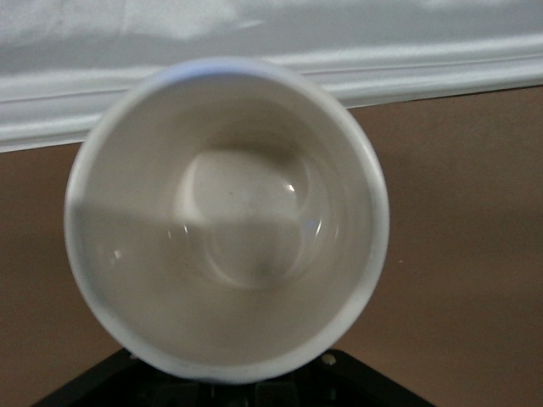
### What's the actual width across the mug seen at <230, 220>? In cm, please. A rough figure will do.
10 cm

